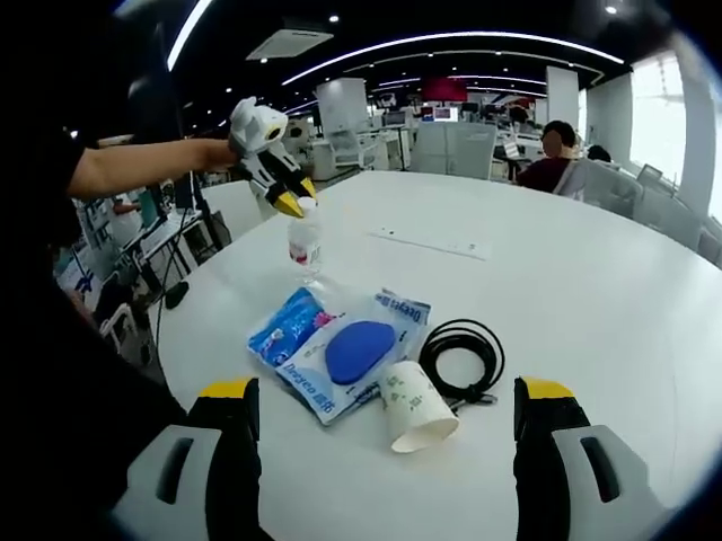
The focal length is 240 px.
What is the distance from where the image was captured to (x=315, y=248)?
0.377 m

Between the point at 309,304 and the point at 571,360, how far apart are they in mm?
422

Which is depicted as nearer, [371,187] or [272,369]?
[272,369]

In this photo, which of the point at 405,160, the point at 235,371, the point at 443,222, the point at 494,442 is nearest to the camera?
the point at 494,442

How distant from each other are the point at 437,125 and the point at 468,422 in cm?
128.5

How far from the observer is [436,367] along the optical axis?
288mm

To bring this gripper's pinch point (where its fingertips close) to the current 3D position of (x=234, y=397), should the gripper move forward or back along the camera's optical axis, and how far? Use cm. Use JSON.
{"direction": "back", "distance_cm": 5.4}

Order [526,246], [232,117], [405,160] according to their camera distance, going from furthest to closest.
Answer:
[405,160] → [526,246] → [232,117]

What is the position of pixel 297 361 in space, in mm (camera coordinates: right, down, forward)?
(-114, 119, 302)

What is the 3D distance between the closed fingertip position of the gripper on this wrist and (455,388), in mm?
166

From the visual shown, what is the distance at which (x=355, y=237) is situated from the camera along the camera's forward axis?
0.607m

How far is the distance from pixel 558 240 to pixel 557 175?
1026mm

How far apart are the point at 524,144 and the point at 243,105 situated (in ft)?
10.290

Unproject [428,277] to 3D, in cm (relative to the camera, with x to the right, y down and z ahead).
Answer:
(9.1, 0.4, 44.6)

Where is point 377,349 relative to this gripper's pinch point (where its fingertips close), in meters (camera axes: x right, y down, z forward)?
(-0.015, 0.046, 0.187)

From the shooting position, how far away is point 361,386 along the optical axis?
10.91 inches

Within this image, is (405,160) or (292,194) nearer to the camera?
(292,194)

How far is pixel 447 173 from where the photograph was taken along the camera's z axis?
1.109 m

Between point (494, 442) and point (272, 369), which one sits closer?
point (494, 442)

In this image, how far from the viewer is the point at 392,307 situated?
0.375m

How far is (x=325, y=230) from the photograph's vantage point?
26.31 inches

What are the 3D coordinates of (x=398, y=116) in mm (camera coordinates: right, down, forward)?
(330, -2772, 3507)

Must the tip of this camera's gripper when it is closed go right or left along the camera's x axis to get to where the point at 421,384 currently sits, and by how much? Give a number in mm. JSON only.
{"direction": "right", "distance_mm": 30}

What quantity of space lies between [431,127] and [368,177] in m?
0.449

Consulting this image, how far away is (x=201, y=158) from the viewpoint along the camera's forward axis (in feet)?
0.886

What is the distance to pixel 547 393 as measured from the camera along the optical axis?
0.254 feet

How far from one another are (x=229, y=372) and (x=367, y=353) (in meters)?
0.235
